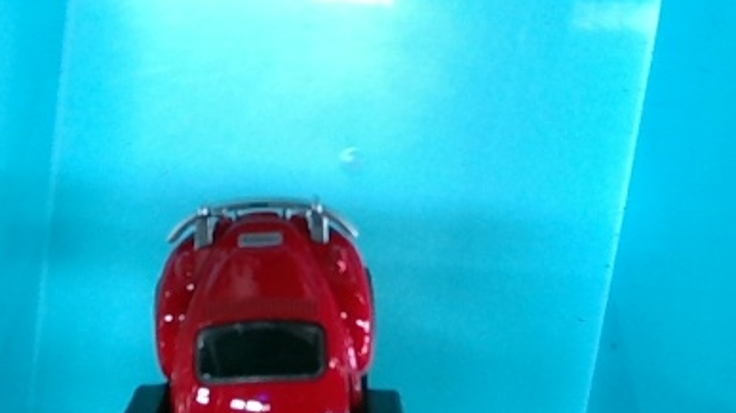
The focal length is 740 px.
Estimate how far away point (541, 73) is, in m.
0.277
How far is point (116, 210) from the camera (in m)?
0.269
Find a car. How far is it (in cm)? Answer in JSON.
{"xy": [263, 295], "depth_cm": 14.0}
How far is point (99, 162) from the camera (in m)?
0.267
